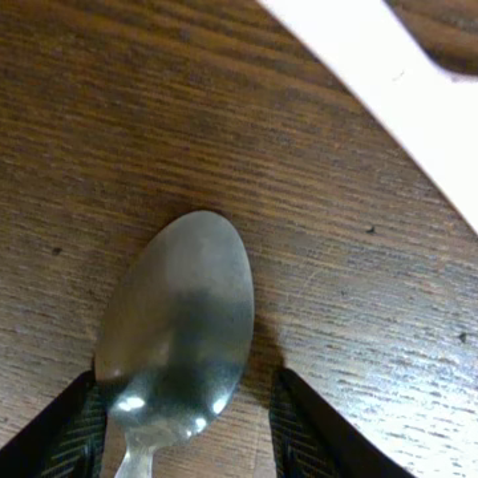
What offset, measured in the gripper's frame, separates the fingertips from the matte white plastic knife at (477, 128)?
0.053 m right, then 0.056 m up, then 0.008 m forward.

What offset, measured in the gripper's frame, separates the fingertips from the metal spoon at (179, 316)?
0.001 m left, then 0.026 m up, then 0.007 m back.

